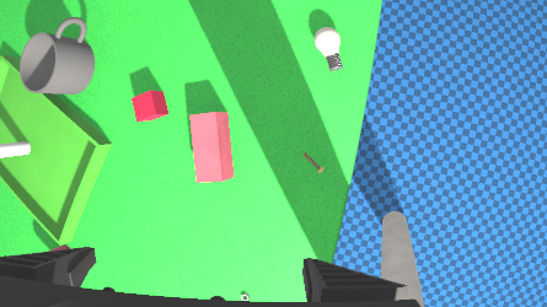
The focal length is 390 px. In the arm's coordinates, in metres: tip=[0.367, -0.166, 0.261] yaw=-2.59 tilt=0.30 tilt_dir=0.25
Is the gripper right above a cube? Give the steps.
Cube: at (149, 106)
Spot straight below the gripper: (318, 170)
Gap right in the picture ≈ -0.218 m
Gap up in the picture ≈ 0.075 m
Picture right, in the arm's axes = (cos(yaw), sin(yaw)) = (cos(-2.59), sin(-2.59)) = (-0.852, -0.524)
Picture up, in the arm's axes = (-sin(yaw), cos(yaw)) = (0.524, -0.852)
Move = gap right × picture right + gap up × picture up = -0.218 × (-0.852, -0.524) + 0.075 × (0.524, -0.852) = (0.225, 0.050) m
New position = tip + move = (0.367, -0.166) + (0.225, 0.050) = (0.592, -0.116) m
Length of the move = √(0.225² + 0.050²) = 0.230 m
Lined up (within 0.02 m)? 0.230 ≥ 0.02, so no
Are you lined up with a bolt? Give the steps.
Bolt: at (314, 162)
Spot straight below the gripper: (318, 170)
Gap right in the picture ≈ -0.005 m
Gap up in the picture ≈ 0.010 m
Picture right, in the arm's axes = (cos(yaw), sin(yaw)) = (cos(-2.59), sin(-2.59)) = (-0.852, -0.524)
Picture up, in the arm's axes = (-sin(yaw), cos(yaw)) = (0.524, -0.852)
Move = gap right × picture right + gap up × picture up = -0.005 × (-0.852, -0.524) + 0.010 × (0.524, -0.852) = (0.010, -0.006) m
New position = tip + move = (0.367, -0.166) + (0.010, -0.006) = (0.377, -0.172) m
Length of the move = √(0.010² + (-0.006)²) = 0.012 m
Lined up (within 0.02 m)? 0.012 < 0.02, so yes
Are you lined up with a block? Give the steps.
Block: at (212, 146)
Spot straight below the gripper: (318, 170)
Gap right in the picture ≈ -0.123 m
Gap up in the picture ≈ 0.026 m
Picture right, in the arm's axes = (cos(yaw), sin(yaw)) = (cos(-2.59), sin(-2.59)) = (-0.852, -0.524)
Picture up, in the arm's axes = (-sin(yaw), cos(yaw)) = (0.524, -0.852)
Move = gap right × picture right + gap up × picture up = -0.123 × (-0.852, -0.524) + 0.026 × (0.524, -0.852) = (0.118, 0.042) m
New position = tip + move = (0.367, -0.166) + (0.118, 0.042) = (0.485, -0.124) m
Length of the move = √(0.118² + 0.042²) = 0.125 m
Lined up (within 0.02 m)? 0.125 ≥ 0.02, so no
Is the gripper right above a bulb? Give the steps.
Bulb: at (330, 47)
Spot straight below the gripper: (318, 170)
Gap right in the picture ≈ 0.013 m
Gap up in the picture ≈ 0.145 m
Picture right, in the arm's axes = (cos(yaw), sin(yaw)) = (cos(-2.59), sin(-2.59)) = (-0.852, -0.524)
Picture up, in the arm's axes = (-sin(yaw), cos(yaw)) = (0.524, -0.852)
Move = gap right × picture right + gap up × picture up = 0.013 × (-0.852, -0.524) + 0.145 × (0.524, -0.852) = (0.065, -0.130) m
New position = tip + move = (0.367, -0.166) + (0.065, -0.130) = (0.432, -0.296) m
Length of the move = √(0.065² + (-0.130)²) = 0.145 m
Lined up (within 0.02 m)? 0.145 ≥ 0.02, so no
